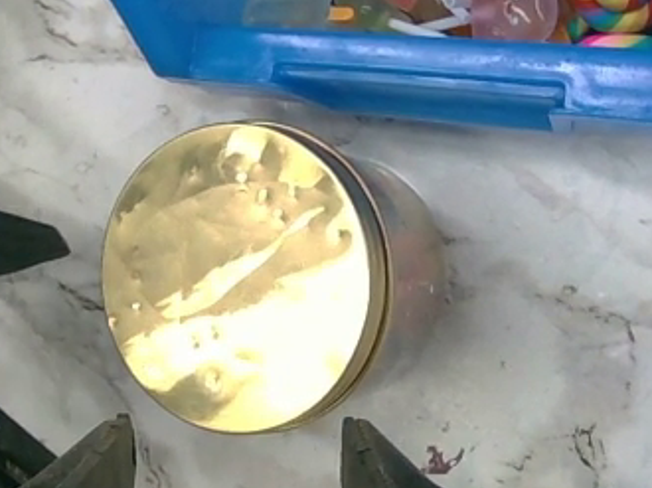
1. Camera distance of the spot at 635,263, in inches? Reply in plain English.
Looking through the camera, the spot at 635,263 is about 8.9 in away.
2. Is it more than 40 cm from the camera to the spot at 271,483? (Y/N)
N.
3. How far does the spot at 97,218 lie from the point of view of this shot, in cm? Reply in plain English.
From the lens, the spot at 97,218 is about 30.4 cm away.
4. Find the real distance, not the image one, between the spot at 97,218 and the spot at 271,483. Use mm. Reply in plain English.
The spot at 97,218 and the spot at 271,483 are 124 mm apart.
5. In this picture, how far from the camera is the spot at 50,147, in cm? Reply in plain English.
Relative to the camera, the spot at 50,147 sits at a depth of 31.4 cm.
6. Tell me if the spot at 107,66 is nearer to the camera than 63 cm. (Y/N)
Y.
